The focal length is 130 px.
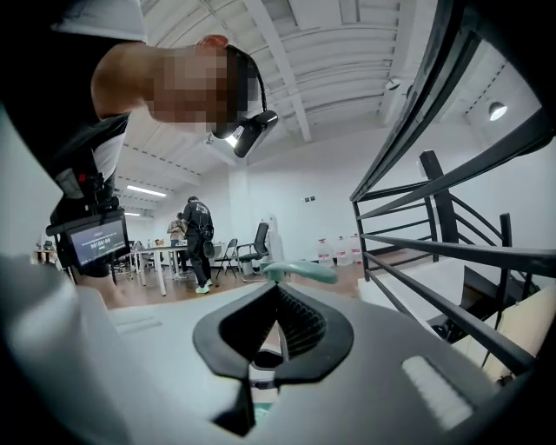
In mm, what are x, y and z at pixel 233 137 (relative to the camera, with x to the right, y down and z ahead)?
(-664, -1200, 1664)

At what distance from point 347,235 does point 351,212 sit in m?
0.416

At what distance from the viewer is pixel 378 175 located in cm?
51.7

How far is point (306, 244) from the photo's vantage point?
2.436m

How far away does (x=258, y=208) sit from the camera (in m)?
2.731

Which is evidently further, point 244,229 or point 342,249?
point 244,229

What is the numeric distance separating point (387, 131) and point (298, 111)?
76.18 inches

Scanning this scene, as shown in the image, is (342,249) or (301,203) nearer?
(342,249)

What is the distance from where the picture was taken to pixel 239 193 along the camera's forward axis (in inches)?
109.77

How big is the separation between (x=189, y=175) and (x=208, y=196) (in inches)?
30.15

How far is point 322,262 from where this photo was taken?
2.100 meters

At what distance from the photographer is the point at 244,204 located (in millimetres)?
2738

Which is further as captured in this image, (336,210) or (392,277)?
(336,210)

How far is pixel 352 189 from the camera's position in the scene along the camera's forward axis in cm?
221.6

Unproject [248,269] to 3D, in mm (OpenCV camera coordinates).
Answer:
(-565, 908, 2333)

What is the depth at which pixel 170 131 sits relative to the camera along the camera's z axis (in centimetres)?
163.2

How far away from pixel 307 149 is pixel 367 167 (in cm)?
122.3

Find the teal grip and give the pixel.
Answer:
(299,271)
